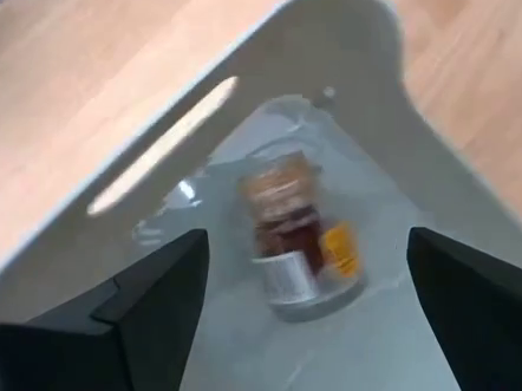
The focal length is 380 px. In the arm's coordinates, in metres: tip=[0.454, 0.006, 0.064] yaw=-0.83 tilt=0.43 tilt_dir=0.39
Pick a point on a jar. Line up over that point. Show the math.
Jar: pixel (288, 243)
Where the gripper would land: (277, 236)
Error right in the picture ≈ 0.004 m
Error up in the picture ≈ -0.003 m
Picture right, in the arm's axes = (cos(yaw), sin(yaw)) = (cos(-0.83), sin(-0.83)) = (0.675, -0.738)
Picture up, in the arm's axes = (-sin(yaw), cos(yaw)) = (0.738, 0.675)
Move = error right · picture right + error up · picture up = 0.004 · (0.675, -0.738) + (-0.003) · (0.738, 0.675) = (0.000, -0.005) m
New position = tip + move = (0.454, 0.006) + (0.000, -0.005) = (0.454, 0.001) m
Length of the move = √(0.000² + (-0.005)²) = 0.005 m
Lined up to begin with (within 0.02 m)? 0.005 < 0.02, so yes
